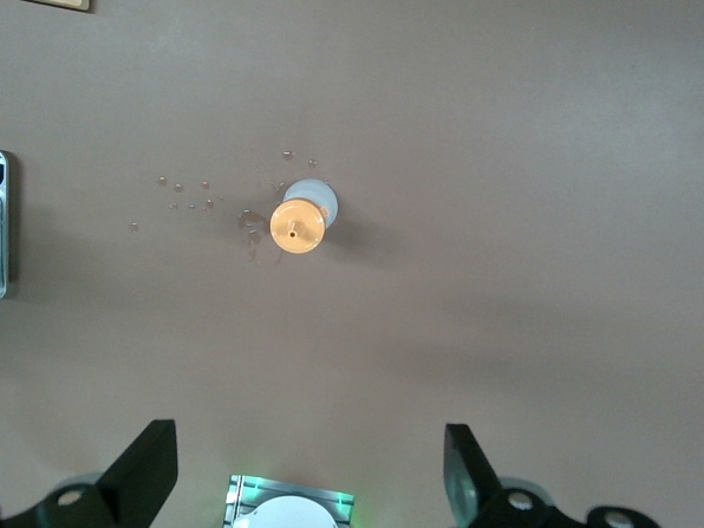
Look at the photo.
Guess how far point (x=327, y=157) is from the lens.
583 millimeters
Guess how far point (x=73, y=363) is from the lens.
656 millimeters
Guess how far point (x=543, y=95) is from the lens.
564 millimeters
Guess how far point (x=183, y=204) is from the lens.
598 millimeters
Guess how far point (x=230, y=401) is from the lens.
671 millimeters
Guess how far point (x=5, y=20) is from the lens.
543 millimeters
